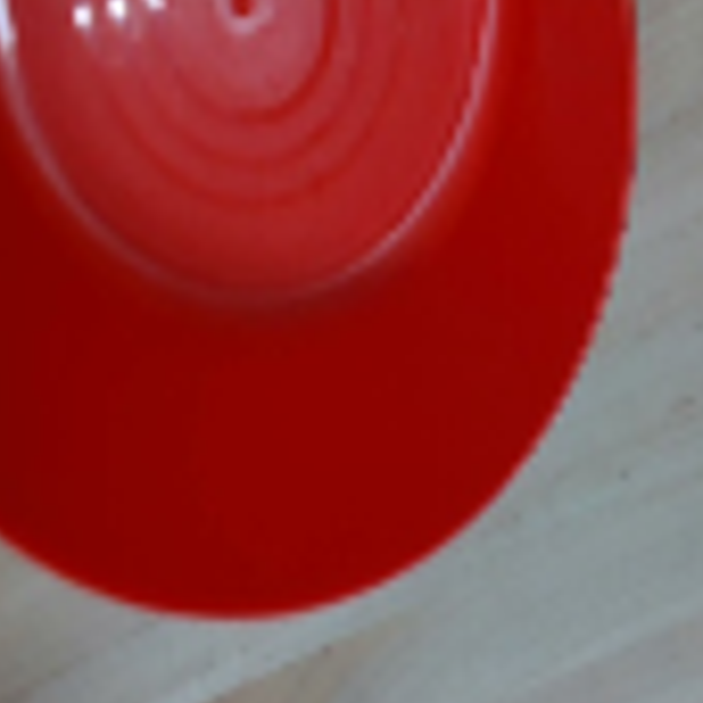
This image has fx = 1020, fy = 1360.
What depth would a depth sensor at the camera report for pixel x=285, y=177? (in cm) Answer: 19.5 centimeters
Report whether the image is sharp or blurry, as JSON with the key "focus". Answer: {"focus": "blurry"}
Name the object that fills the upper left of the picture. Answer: It is a round, glossy dish, like a plate or bowl, with a wide rim and concentric rings in its centre.
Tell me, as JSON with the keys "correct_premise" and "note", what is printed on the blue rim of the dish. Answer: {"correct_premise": false, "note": "The rim is red, not blue, and no print is visible on it."}
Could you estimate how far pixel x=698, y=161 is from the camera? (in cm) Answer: 20.4 centimeters
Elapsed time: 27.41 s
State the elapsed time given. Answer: The elapsed time is 27.41 s.
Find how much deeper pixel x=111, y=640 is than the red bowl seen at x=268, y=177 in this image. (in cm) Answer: 6.0 centimeters
